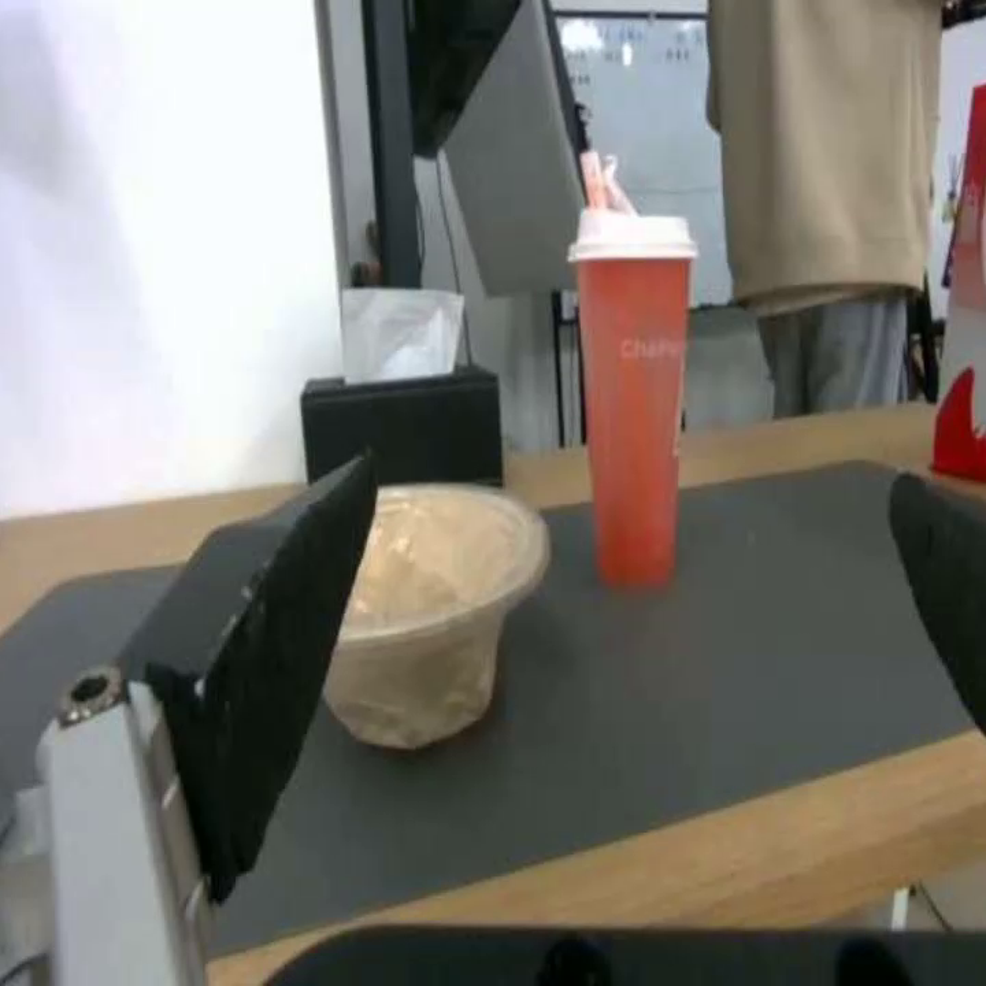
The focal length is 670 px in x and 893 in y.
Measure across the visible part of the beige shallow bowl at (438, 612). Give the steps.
Real span ≈ 14.5 cm
Edges: (400, 747), (475, 487)
Apparent span = √((475 − 400)² + (747 − 487)²) = 271 px
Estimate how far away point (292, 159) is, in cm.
73.8
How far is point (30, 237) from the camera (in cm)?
68.2
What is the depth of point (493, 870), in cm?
25.7
